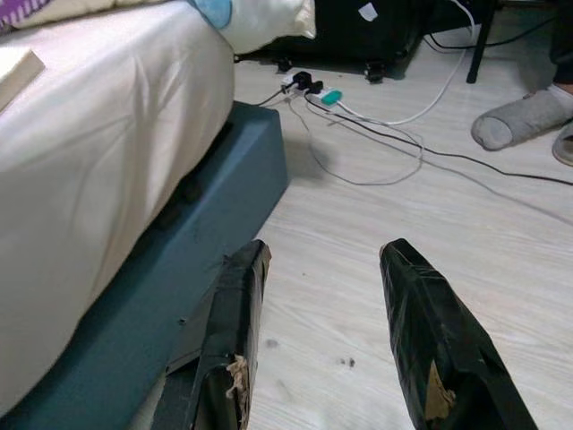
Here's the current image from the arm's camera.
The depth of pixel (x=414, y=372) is 7.6cm.
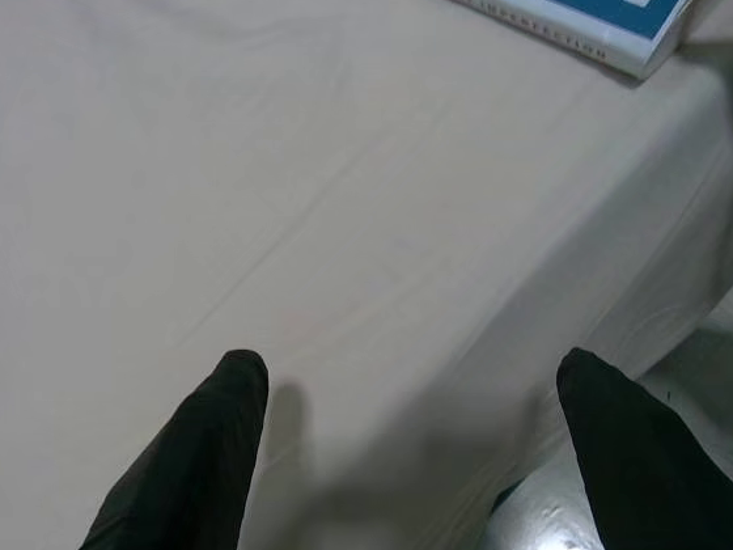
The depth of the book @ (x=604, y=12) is 16.3cm.
